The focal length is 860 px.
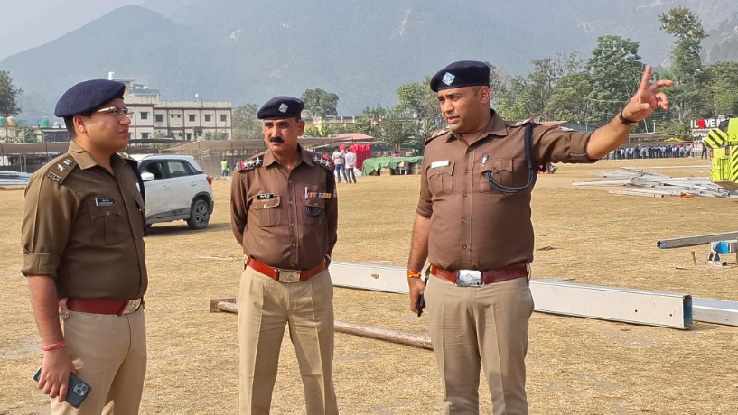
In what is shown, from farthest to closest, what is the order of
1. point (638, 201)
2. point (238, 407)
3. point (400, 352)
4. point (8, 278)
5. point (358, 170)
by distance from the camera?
point (358, 170) → point (638, 201) → point (8, 278) → point (400, 352) → point (238, 407)

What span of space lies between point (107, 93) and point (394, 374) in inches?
161

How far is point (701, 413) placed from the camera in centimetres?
589

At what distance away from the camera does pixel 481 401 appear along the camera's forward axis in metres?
6.19

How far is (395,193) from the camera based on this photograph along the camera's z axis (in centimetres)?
3441

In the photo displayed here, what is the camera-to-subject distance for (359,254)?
580 inches

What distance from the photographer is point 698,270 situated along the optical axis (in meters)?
12.1

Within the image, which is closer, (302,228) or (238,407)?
(302,228)

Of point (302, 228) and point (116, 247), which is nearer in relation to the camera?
point (116, 247)

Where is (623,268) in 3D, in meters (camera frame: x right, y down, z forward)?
(3.56, 0.87, 12.53)

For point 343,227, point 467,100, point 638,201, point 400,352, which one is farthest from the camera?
point 638,201

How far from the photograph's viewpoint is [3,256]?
15633 millimetres

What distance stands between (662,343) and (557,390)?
1.85m

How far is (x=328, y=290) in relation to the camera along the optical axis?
4918 mm

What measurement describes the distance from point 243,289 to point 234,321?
4276 millimetres

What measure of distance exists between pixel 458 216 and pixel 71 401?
81.8 inches

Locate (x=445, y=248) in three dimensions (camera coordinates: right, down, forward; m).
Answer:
(0.38, 0.21, 4.38)

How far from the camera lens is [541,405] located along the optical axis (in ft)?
20.1

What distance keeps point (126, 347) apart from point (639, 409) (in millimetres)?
3865

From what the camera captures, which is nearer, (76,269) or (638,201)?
(76,269)

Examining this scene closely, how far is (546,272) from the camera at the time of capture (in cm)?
1242

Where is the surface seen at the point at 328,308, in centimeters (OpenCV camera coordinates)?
(-24, 58, 491)

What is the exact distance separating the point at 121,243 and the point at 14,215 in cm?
2632
